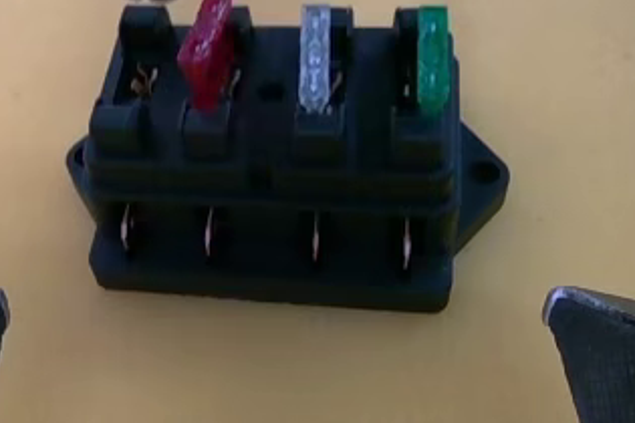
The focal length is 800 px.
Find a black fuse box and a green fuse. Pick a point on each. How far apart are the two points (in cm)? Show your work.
Black fuse box: pixel (257, 198), depth ≈ 13.1 cm
Green fuse: pixel (432, 21), depth ≈ 12.7 cm
Difference across the image ≈ 4.0 cm
Depth difference = 13.1 - 12.7 = 0.4 cm
Straight-line distance = √(difference across the image² + depth difference²) = √(4.0² + 0.4²) = 4.0 cm
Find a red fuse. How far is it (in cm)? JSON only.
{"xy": [208, 53], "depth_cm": 12.8}
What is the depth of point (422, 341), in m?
0.137
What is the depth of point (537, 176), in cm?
15.0
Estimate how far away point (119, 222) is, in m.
0.145
